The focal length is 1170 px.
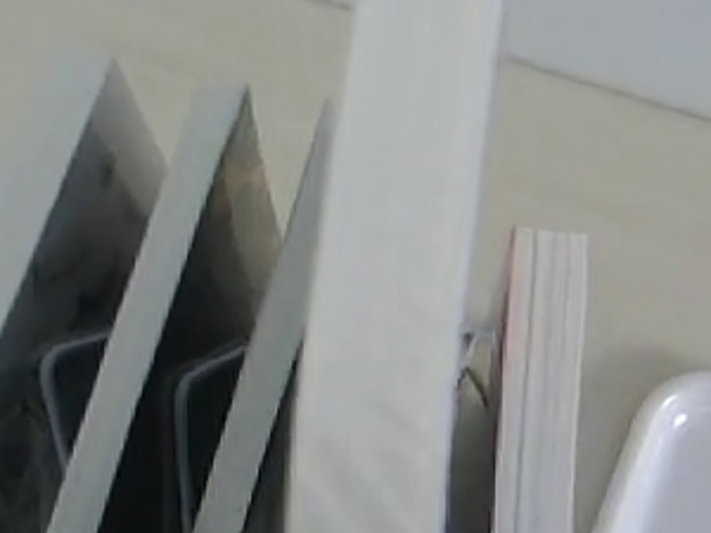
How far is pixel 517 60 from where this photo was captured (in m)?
0.533

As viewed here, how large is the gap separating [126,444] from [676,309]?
0.939 feet

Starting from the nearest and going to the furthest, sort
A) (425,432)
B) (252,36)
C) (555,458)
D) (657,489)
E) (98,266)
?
1. (425,432)
2. (555,458)
3. (98,266)
4. (657,489)
5. (252,36)

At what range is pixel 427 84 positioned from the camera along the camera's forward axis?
0.287 ft

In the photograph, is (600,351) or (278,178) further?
(278,178)

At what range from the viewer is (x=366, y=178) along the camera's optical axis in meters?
0.086

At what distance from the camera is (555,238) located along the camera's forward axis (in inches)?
10.59

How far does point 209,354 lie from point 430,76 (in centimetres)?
22.7

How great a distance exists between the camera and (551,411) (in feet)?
0.834

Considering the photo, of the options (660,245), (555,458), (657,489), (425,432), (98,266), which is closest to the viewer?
(425,432)

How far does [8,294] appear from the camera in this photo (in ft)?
0.908

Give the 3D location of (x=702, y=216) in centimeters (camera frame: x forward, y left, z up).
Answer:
(49.6, -14.7, 2.1)

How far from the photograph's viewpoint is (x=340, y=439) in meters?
0.083

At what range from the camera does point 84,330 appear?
30.8 cm

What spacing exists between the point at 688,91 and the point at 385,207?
1.456 ft

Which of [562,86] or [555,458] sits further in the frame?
[562,86]

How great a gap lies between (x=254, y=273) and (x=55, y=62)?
87mm

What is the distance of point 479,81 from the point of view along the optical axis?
8.8 cm

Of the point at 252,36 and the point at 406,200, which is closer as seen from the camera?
the point at 406,200

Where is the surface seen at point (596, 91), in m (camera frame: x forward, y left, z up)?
(0.525, -0.107, 0.078)

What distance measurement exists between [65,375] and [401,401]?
0.752 feet

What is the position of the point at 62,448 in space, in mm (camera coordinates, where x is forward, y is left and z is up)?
(306, 77, -48)

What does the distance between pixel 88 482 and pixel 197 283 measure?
0.057 metres
